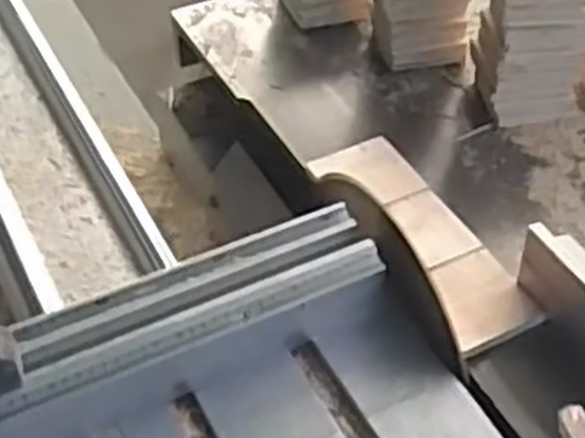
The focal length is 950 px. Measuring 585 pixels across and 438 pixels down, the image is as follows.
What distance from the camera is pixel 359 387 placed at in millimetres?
764

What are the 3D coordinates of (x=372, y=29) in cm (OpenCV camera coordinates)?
(9.5, -22.4, 112.2)

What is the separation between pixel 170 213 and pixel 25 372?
0.46m

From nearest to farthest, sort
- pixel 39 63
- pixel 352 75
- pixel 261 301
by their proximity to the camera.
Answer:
pixel 261 301
pixel 352 75
pixel 39 63

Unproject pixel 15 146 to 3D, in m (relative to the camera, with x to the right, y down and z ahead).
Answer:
(-0.329, -0.086, 1.146)

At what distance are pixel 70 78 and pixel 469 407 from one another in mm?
769

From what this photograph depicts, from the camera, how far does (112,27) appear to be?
2239 mm

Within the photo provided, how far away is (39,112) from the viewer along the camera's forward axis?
119.7 centimetres

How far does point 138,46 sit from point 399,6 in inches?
45.88

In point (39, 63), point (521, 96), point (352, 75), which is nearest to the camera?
point (521, 96)

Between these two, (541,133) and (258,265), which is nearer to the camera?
(258,265)

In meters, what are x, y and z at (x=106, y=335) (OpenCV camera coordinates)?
(-0.140, 0.088, 0.728)

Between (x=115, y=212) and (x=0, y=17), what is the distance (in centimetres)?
45.8

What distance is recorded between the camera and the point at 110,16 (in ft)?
7.56

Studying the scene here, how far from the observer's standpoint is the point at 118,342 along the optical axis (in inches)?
28.48

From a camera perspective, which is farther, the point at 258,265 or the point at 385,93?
the point at 385,93

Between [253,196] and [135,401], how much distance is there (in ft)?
1.03

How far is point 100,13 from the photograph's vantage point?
7.616 ft

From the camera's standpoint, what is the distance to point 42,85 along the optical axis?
1.24m

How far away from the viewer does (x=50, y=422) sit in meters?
0.74

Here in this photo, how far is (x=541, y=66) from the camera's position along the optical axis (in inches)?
37.79

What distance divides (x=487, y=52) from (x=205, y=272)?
416 millimetres
